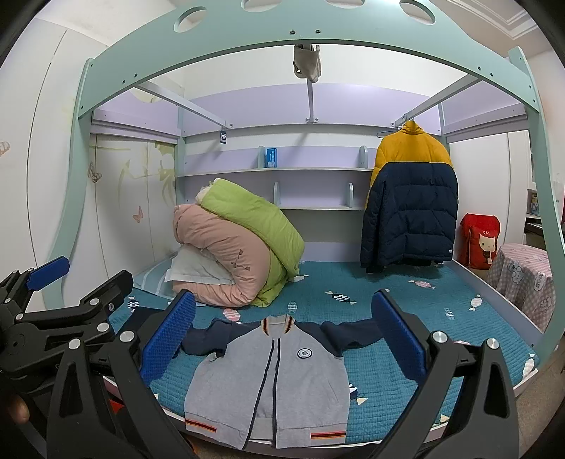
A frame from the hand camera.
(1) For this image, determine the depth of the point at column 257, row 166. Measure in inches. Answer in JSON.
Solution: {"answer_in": 53.8}
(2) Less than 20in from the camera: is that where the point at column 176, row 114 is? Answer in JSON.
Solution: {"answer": false}
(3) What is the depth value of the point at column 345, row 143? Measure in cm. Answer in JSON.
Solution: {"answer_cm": 129.6}
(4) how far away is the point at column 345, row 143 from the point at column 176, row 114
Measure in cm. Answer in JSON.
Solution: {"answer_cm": 120.5}
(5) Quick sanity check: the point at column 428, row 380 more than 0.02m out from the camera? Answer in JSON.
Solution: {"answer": true}
